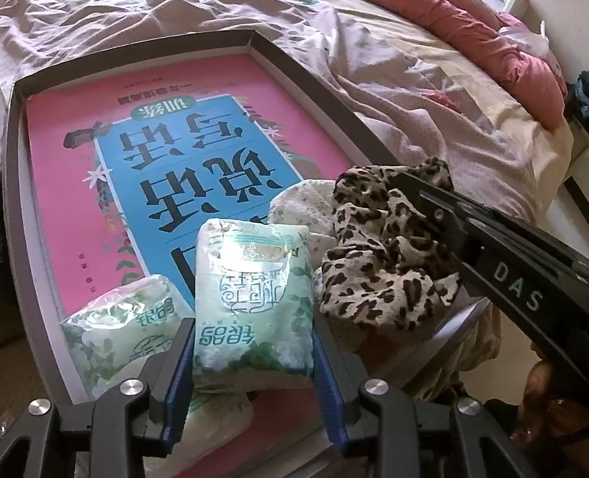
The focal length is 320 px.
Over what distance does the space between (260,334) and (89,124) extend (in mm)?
193

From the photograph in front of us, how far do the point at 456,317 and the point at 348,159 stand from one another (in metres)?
0.136

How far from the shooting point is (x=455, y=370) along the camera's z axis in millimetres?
239

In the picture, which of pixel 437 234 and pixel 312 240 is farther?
pixel 312 240

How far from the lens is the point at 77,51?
21.3 cm

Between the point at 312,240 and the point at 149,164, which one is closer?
the point at 312,240

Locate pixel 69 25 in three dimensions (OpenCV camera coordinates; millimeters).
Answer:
(-289, -294, 273)

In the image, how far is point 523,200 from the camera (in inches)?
11.65

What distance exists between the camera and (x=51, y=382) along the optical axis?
3.37 inches

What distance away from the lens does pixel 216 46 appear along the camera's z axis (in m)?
0.252

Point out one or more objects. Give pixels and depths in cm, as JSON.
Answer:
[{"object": "bed", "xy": [134, 2], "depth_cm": 32.8}, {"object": "green tissue pack", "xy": [253, 297], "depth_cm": 11.4}, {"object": "pink book", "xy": [165, 131], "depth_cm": 19.8}]

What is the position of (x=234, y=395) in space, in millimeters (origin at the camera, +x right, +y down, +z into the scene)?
(-22, 61, 112)

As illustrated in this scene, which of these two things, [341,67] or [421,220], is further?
[341,67]

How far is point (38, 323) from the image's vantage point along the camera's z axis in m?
0.099

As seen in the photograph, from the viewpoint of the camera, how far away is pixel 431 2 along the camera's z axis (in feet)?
1.716

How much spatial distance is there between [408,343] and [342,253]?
0.049m

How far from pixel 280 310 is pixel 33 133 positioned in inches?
8.35

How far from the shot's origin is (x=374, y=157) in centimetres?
21.8
